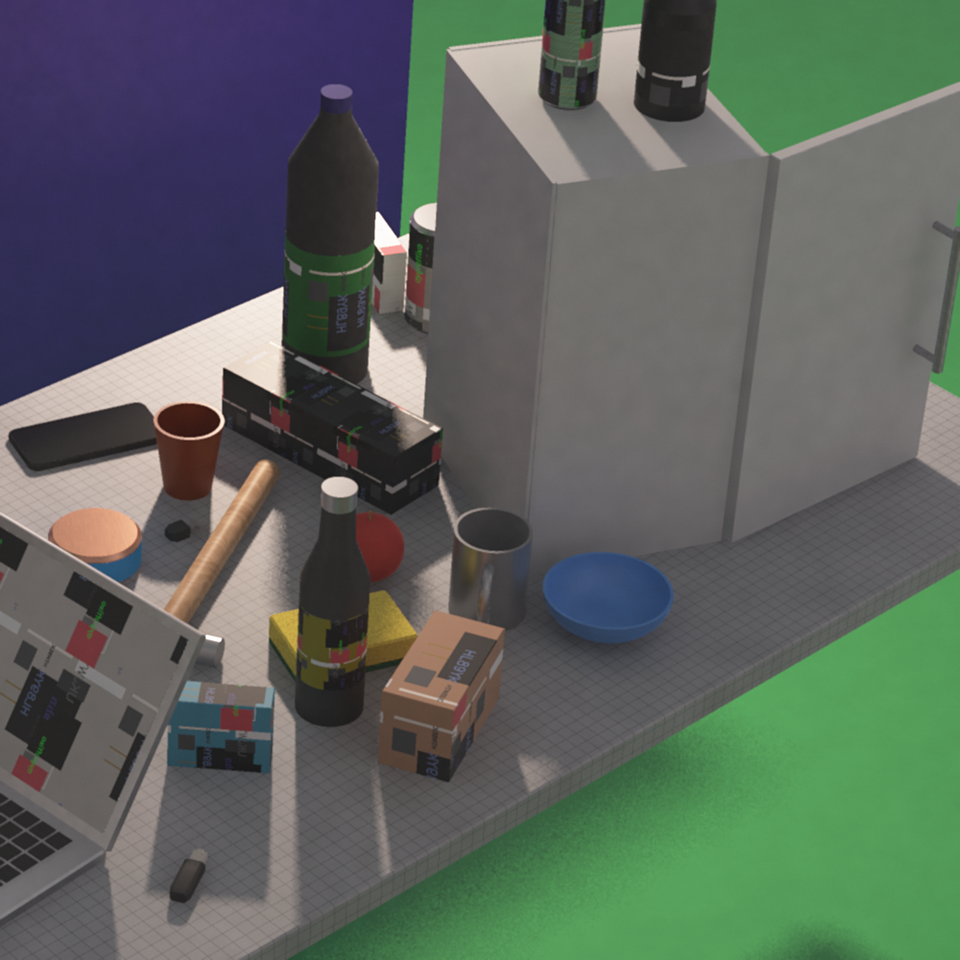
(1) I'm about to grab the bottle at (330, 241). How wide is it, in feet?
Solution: 0.3 feet
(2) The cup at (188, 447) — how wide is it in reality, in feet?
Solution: 0.2 feet
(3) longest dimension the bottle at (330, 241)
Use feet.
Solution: 1.0 feet
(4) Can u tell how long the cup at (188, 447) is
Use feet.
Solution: 0.3 feet
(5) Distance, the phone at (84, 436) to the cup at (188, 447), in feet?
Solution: 0.5 feet
